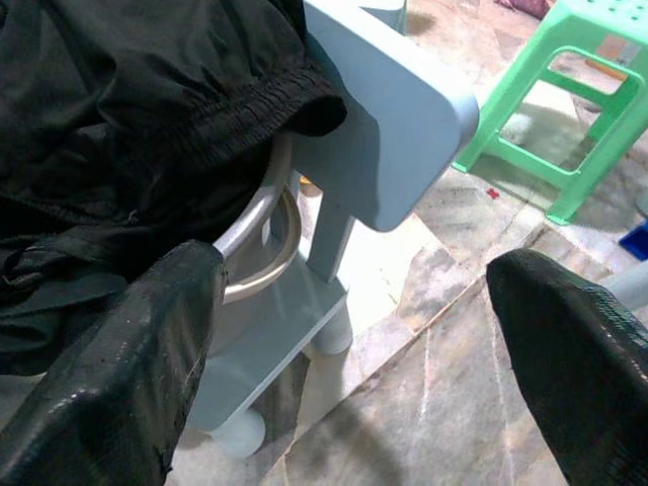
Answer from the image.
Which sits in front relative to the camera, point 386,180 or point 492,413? Point 386,180
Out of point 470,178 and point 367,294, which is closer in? Point 367,294
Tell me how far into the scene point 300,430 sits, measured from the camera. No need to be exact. Around 0.75 m
